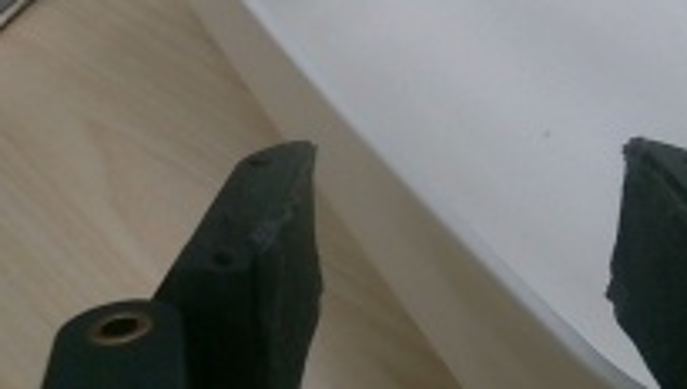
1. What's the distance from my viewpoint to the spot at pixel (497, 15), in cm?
25.5
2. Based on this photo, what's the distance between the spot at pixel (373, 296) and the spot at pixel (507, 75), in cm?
9.1
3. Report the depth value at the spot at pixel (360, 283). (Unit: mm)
204
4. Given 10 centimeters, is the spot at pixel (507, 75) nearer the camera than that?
Nope.
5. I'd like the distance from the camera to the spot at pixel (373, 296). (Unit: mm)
202
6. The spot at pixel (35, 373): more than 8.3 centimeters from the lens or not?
Yep.
